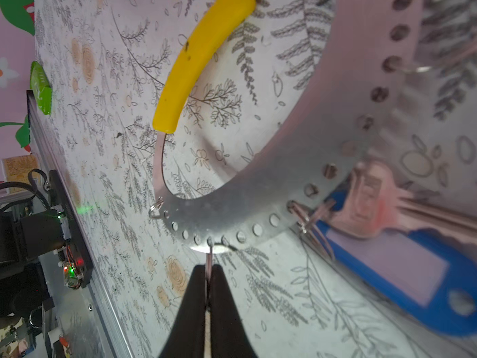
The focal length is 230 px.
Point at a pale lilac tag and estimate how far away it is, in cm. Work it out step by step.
Location: (400, 260)
Edge pixels: (375, 271), (402, 234)
Size in the image = √((402 - 375)² + (271 - 234)²) = 46 px
Real size ≈ 1.6 cm
Distance from the camera = focal length × real size / size in the image = 230 × 1.6 / 46 = 8.0 cm
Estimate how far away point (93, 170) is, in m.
0.29
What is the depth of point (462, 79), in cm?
6.3
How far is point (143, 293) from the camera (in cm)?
23.2
